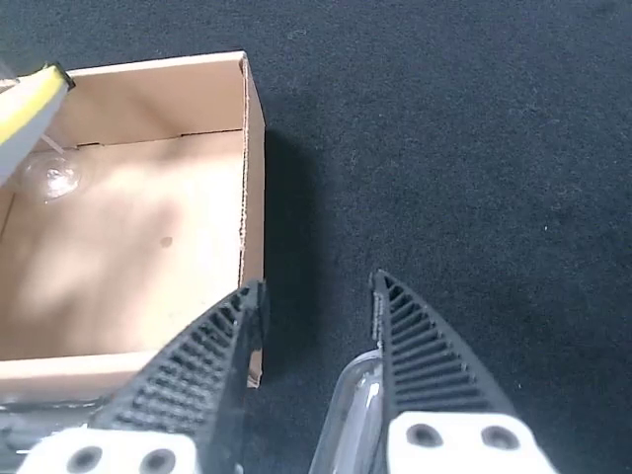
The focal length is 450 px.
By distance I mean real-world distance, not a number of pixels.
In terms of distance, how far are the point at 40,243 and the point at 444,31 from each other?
26.7 centimetres

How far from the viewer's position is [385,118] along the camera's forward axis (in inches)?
10.00

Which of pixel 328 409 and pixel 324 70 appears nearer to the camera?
pixel 328 409

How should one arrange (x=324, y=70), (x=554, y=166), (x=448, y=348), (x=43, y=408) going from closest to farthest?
(x=448, y=348)
(x=43, y=408)
(x=554, y=166)
(x=324, y=70)

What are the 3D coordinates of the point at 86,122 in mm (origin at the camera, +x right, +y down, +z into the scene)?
(-125, -61, 251)

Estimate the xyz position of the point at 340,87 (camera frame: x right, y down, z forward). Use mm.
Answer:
(18, -87, 269)

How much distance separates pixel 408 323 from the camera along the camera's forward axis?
10.7 centimetres

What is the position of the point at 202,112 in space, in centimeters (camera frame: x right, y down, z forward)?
(-5.9, -6.6, 24.6)

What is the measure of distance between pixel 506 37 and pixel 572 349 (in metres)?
0.186

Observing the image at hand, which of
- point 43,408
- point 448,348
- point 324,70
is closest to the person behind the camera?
point 448,348

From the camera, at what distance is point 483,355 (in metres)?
0.191

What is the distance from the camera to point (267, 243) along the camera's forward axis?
22.8 centimetres

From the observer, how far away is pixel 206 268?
225 mm

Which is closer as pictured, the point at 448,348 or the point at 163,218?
the point at 448,348

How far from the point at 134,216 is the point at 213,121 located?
6.8cm

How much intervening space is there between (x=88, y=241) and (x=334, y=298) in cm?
13.6

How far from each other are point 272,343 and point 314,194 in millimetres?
81

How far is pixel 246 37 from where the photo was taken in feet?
0.986

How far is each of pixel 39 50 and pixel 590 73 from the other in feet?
1.184

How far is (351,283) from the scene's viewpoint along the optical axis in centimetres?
21.2

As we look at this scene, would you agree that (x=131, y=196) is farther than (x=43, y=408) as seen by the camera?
Yes

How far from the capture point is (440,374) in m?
0.092

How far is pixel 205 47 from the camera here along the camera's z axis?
301mm
